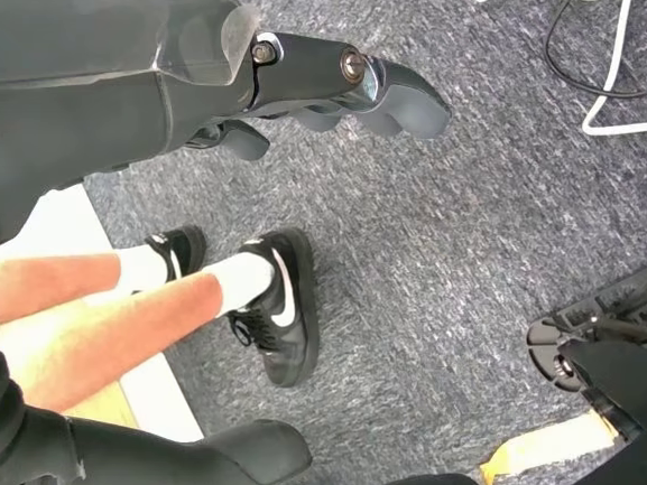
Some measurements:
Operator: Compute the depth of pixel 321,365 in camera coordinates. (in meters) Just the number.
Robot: 0.867
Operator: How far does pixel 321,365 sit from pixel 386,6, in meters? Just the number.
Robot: 0.587
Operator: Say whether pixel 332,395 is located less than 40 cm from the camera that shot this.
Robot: Nope.
